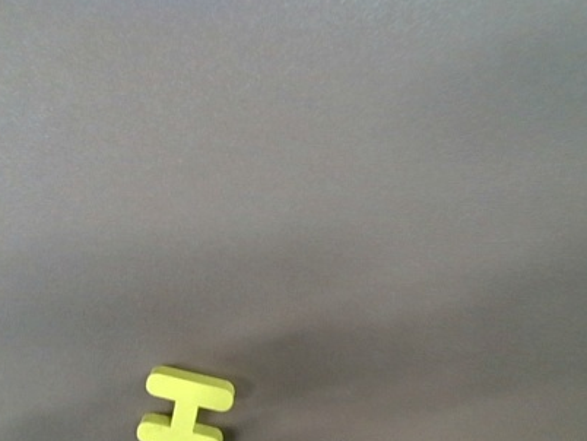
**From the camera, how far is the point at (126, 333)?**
198mm

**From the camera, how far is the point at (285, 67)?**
183mm

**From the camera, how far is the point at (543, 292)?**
198mm

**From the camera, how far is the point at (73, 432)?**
205mm

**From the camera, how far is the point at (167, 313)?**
197mm

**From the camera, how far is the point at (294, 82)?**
184mm

